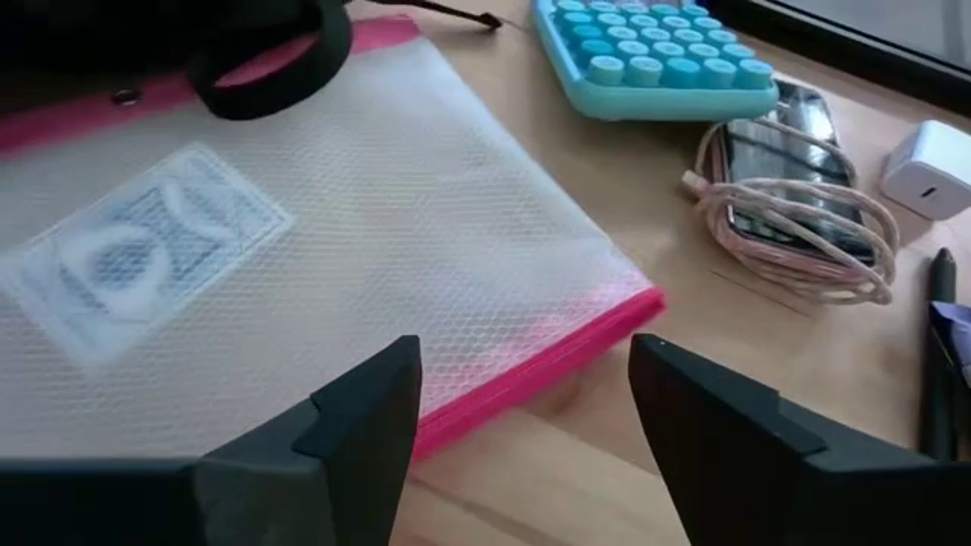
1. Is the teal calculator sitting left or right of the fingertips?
right
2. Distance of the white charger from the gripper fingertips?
11.3in
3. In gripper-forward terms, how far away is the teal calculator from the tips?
7.2in
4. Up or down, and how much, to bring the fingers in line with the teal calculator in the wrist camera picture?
up by 2.9in
